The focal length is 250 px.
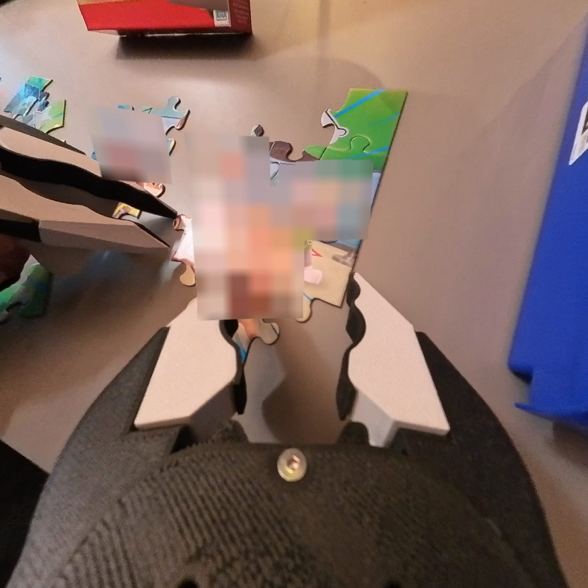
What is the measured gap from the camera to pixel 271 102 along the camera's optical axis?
21.2cm

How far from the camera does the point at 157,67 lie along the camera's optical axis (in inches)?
10.22

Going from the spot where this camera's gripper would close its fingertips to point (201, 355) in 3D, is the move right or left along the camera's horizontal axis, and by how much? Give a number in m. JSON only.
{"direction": "left", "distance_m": 0.030}

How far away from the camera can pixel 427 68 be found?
0.614ft

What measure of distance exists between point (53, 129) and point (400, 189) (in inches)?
14.35

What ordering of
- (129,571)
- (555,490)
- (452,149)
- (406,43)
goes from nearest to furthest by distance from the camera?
(129,571) → (555,490) → (452,149) → (406,43)

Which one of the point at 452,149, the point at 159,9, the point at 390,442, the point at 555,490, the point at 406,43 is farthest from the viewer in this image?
the point at 159,9

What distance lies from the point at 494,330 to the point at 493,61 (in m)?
0.195

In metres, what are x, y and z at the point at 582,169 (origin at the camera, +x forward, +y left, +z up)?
(0.117, -0.137, 0.059)

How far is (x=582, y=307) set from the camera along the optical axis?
0.086 meters

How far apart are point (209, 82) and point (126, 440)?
0.299m

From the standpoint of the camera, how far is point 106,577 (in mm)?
37

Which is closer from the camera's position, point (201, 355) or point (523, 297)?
point (201, 355)

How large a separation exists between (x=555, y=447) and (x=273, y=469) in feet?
0.475

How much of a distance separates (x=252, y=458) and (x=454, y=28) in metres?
0.310

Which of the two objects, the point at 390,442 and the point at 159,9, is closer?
the point at 390,442

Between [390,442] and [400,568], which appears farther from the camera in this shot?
[390,442]

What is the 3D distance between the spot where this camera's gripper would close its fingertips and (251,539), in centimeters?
12.5

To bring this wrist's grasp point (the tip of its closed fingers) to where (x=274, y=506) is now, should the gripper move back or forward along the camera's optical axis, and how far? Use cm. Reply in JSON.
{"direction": "back", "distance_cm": 10.8}

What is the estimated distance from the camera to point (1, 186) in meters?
0.129

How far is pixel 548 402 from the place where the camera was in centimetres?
8.7

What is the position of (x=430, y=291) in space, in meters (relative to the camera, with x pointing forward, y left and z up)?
(0.144, -0.080, 0.001)

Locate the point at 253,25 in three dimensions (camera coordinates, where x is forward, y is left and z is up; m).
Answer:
(0.246, 0.041, 0.267)

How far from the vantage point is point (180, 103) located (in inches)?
9.31

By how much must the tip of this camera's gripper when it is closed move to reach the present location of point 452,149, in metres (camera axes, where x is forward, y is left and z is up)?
(0.012, -0.106, 0.082)

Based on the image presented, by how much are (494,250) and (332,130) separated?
14.1 centimetres

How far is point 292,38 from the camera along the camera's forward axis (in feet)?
0.750
